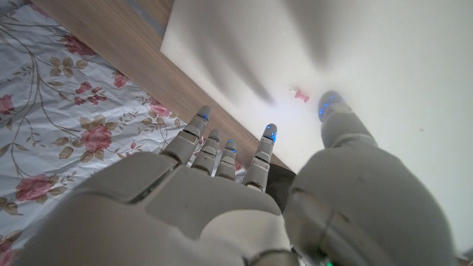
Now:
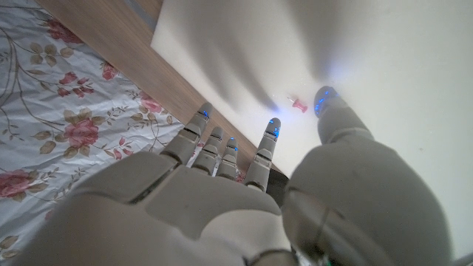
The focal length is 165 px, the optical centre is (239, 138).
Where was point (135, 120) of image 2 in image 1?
[145, 125]
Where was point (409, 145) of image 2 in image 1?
[410, 127]
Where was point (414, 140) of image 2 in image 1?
[414, 121]
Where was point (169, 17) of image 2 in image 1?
[177, 22]
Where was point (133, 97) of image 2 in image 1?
[142, 103]
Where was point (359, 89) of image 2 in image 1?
[356, 75]
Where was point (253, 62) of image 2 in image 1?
[255, 58]
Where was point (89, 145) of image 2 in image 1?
[103, 150]
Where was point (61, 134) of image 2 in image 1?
[78, 139]
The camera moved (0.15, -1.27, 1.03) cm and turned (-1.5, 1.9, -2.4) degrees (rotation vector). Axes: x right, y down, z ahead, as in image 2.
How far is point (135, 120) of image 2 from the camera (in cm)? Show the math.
Same point in image 1: (145, 125)
Lens distortion: small
Without the rotation = (145, 125) rotated by (1.5, -1.9, 2.4) degrees = (138, 116)
Parallax in y = 116 - 120 = -4 px, too small to triangulate
Depth by eye ≈ 40.9 cm
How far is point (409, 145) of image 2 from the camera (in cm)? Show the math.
Same point in image 1: (410, 127)
Lens distortion: small
Without the rotation = (410, 127) rotated by (1.5, -1.9, 2.4) degrees = (400, 130)
Parallax in y = 130 - 145 = -15 px
Pixels from centre = 130 - 138 = -8 px
Depth = (focal length * move down - pixels from centre * move ahead) / parallax = (165 * (-1.27) - (-8) * 1.03) / (-15) = (-209.55 - (-8.24)) / (-15) = -201.31 / (-15) = 13.4 cm
